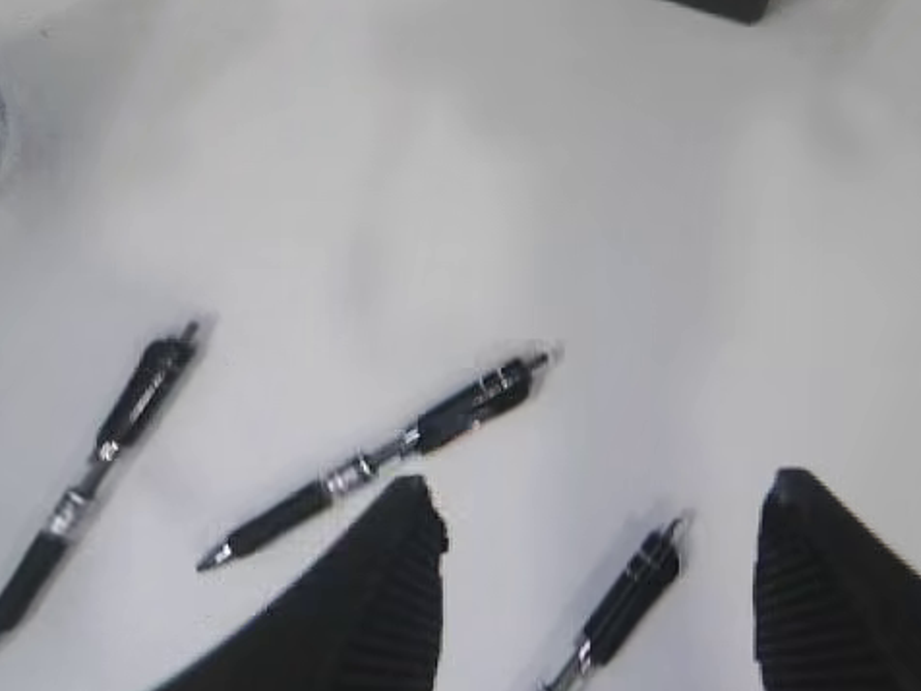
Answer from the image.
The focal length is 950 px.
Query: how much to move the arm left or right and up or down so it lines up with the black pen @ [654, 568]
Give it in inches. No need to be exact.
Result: 1 inch right, then 6 inches down.
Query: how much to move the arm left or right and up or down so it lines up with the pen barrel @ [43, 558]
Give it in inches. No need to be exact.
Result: 8 inches left, then 6 inches down.
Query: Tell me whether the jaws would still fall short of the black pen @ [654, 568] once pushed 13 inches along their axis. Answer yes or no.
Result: No.
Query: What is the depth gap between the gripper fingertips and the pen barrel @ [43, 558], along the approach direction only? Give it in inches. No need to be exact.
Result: 7 inches.
